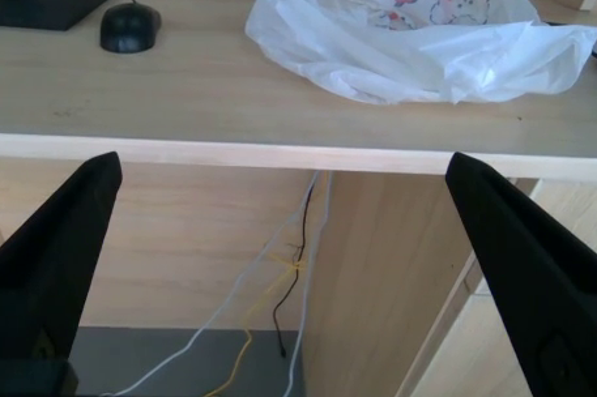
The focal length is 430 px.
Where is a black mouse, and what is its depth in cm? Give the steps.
Pixel: (129, 29)
Opposite edges: (101, 28), (160, 28)
Apparent span = 160 − 101 = 59 px
Real span ≈ 5.4 cm
Depth = focal length × real span ÷ apparent span = 430 × 5.4 ÷ 59 = 39.4 cm
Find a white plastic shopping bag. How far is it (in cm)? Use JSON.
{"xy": [396, 18], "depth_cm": 49.9}
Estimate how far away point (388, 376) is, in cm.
55.4
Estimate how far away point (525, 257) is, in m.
0.093
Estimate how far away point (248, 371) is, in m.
1.120
